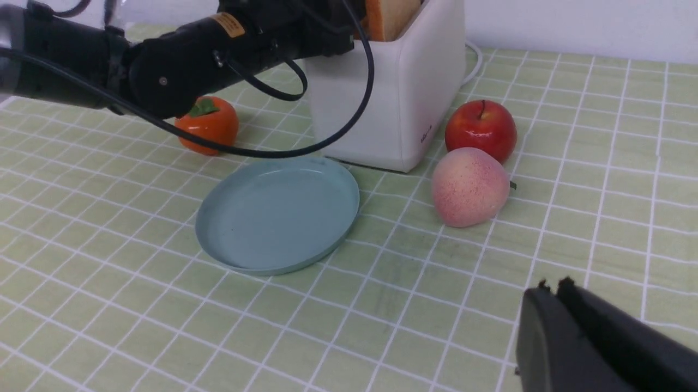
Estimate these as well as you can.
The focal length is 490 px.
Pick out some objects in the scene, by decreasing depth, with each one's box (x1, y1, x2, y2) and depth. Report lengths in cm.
blue-gray plate: [195, 157, 359, 276]; 58.0 cm
red apple: [445, 100, 518, 164]; 53.9 cm
white box: [304, 0, 467, 173]; 51.8 cm
pink peach: [432, 148, 510, 228]; 48.5 cm

